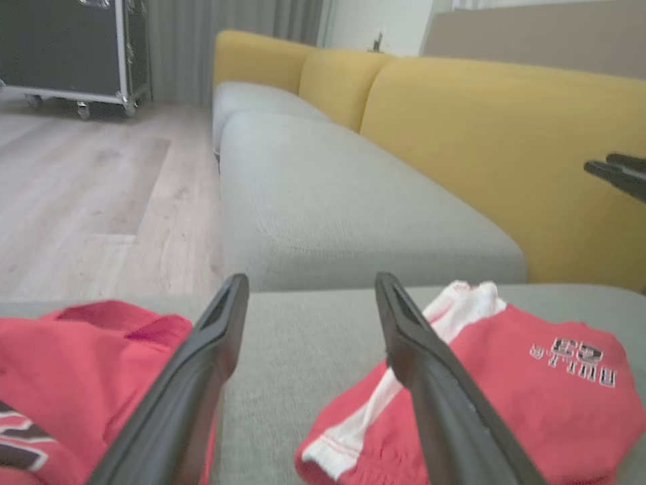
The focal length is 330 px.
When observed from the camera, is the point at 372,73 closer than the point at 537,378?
No

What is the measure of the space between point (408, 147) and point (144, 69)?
2361mm

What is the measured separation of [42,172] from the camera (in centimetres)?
126.8

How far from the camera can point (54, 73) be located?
1828mm

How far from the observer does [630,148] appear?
22.38 inches

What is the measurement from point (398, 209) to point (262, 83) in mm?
2154

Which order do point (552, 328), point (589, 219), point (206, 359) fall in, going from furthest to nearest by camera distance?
point (589, 219) → point (552, 328) → point (206, 359)

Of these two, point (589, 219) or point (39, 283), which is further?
point (39, 283)

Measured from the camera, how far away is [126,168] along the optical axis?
1470mm

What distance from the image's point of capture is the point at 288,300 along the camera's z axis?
0.325 m

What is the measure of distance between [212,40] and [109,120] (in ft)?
4.422

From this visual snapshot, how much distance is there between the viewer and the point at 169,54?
286.2cm

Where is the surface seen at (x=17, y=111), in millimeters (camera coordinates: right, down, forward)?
(-1872, -808, 1903)

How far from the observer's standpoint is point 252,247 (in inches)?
20.57

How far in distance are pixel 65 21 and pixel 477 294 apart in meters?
2.453

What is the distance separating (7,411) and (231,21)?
11.340 feet

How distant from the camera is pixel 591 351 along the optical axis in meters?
0.274

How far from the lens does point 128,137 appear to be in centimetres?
185.9

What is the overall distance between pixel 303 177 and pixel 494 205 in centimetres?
46.7

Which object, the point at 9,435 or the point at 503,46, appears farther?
the point at 503,46

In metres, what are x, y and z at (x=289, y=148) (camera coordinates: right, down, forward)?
(-0.088, -0.242, 0.858)

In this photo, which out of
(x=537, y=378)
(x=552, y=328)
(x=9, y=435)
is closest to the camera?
(x=9, y=435)

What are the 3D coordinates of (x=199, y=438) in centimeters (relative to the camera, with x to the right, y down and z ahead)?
(-2.4, 3.9, 6.2)
